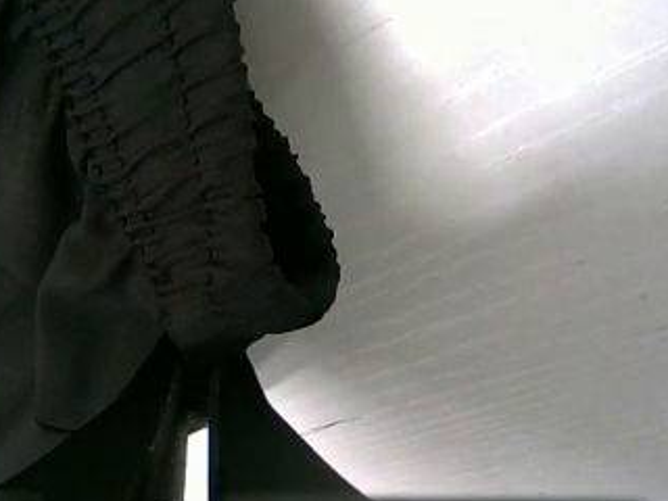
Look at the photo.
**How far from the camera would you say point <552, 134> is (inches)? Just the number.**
4.7

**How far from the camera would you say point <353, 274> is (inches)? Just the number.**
5.7

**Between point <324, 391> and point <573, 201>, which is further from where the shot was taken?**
point <324, 391>

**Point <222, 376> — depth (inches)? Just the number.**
4.8

